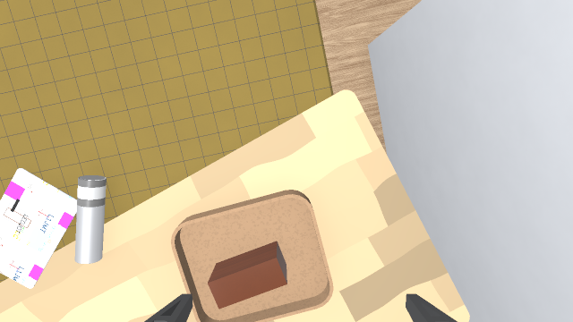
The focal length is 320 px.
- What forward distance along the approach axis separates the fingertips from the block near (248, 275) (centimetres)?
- 7.8 cm ahead.
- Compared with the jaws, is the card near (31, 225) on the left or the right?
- Left!
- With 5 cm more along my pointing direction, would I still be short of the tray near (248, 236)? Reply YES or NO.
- YES.
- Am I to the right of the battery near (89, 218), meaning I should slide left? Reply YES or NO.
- YES.
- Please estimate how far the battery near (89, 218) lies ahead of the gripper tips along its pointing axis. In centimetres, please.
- 9.4 cm forward.
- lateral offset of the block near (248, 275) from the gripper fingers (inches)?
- Something like 1.3 in to the left.
